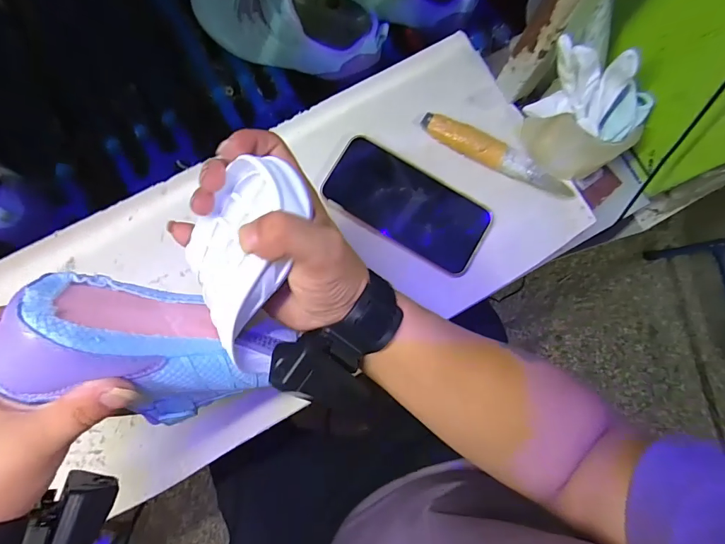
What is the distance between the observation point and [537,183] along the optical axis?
408 mm

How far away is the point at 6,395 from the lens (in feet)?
0.719

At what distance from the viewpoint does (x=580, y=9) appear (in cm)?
30.5

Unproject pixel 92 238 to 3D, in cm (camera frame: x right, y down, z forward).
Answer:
(-27.6, -3.4, 41.2)

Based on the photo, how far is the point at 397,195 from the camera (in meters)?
0.419

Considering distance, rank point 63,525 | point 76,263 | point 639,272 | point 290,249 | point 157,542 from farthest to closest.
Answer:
point 639,272
point 157,542
point 76,263
point 63,525
point 290,249

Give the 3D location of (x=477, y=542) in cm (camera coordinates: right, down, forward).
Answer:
(7.4, 17.4, 26.0)

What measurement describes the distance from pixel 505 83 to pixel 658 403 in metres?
1.381

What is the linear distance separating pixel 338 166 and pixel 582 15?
0.774 ft

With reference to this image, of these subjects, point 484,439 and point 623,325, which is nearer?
point 484,439

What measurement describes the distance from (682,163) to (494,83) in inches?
7.78

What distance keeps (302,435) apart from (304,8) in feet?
1.799

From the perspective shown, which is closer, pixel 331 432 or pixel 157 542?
pixel 331 432

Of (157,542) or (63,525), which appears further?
(157,542)

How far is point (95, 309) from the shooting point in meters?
0.236

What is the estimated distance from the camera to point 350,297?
0.832 feet

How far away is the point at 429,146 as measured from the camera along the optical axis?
42.7 centimetres

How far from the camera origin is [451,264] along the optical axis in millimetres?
404

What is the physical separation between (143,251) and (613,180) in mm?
508

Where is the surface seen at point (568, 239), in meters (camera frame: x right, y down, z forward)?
(0.216, -0.034, 0.423)

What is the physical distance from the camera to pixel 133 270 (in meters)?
0.406

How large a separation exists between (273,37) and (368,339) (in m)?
0.384

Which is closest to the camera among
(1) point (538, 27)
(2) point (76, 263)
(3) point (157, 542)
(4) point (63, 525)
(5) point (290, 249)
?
(5) point (290, 249)
